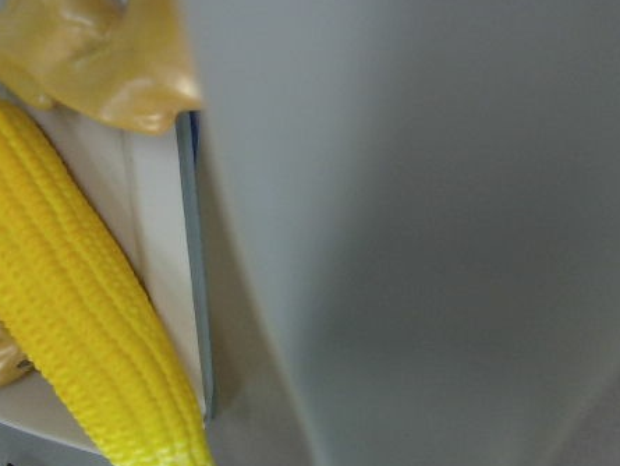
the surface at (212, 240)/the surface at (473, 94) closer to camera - The surface at (473, 94)
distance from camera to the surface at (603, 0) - 14 centimetres
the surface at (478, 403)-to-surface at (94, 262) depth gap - 5 centimetres
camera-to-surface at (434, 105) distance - 17 centimetres
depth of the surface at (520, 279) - 17 centimetres
